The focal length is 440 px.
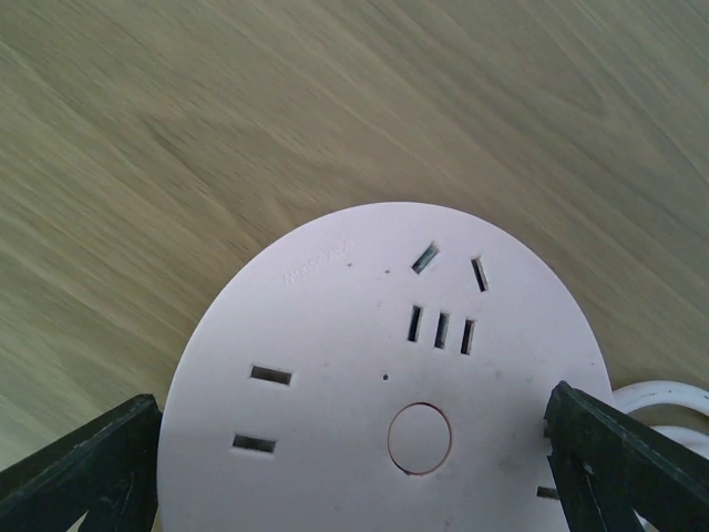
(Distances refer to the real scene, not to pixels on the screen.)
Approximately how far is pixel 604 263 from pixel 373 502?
10.7cm

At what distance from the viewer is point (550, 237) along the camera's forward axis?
0.449 ft

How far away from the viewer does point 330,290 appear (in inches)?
3.52

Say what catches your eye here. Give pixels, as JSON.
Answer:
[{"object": "white cable", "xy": [667, 392]}]

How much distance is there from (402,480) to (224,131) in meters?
0.095

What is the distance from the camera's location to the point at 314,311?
0.088 metres

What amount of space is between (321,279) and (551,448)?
0.203 feet

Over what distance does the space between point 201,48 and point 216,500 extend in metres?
0.110

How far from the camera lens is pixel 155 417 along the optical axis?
0.290 ft

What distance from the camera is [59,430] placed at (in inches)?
3.82

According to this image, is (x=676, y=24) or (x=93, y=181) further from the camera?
(x=676, y=24)

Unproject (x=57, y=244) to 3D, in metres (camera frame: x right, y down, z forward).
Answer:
(-0.071, -0.006, 0.102)

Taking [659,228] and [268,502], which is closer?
[268,502]

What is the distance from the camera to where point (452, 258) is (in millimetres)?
96

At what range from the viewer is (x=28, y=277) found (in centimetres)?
9.9

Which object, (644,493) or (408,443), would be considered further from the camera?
(408,443)

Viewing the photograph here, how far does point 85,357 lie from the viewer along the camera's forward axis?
100mm

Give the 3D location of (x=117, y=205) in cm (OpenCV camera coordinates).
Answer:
(-5.9, -1.5, 10.6)
